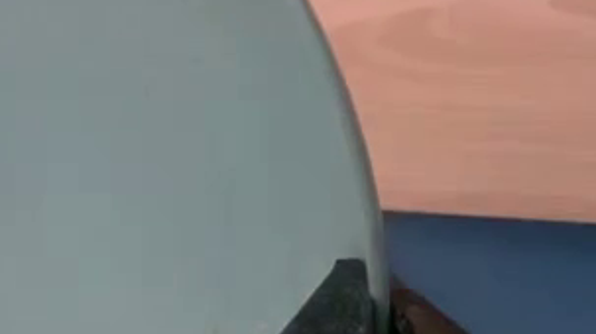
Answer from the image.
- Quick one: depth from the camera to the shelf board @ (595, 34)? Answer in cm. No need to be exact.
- Close to 26 centimetres.
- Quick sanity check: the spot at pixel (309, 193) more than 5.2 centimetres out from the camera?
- Yes
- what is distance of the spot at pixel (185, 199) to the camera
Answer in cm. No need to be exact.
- Maybe 13 centimetres.
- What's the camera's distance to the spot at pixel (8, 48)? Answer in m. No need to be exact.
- Around 0.14 metres.
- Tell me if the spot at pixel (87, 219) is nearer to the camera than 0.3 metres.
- Yes
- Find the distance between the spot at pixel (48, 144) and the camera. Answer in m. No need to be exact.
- It's about 0.15 metres away.
